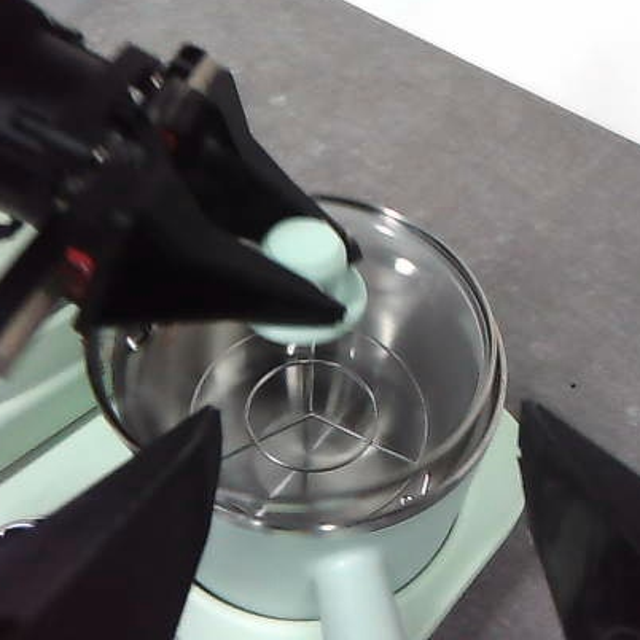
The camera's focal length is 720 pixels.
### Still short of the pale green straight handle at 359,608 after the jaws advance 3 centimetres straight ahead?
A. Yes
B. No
A

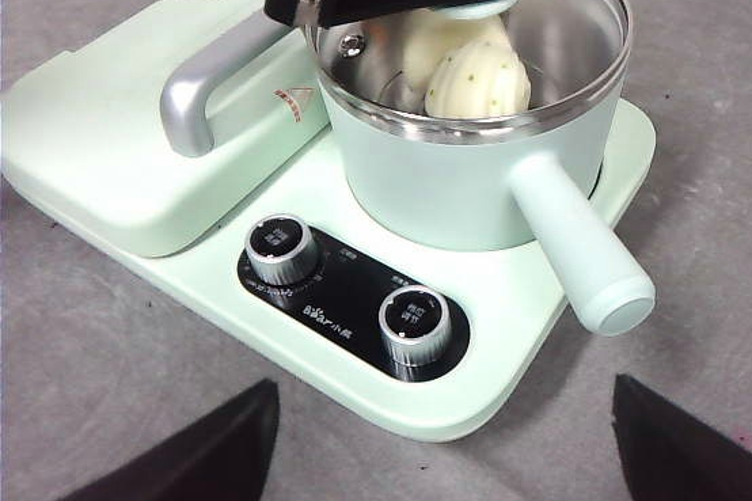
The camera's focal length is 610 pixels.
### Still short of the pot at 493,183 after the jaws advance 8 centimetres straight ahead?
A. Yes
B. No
A

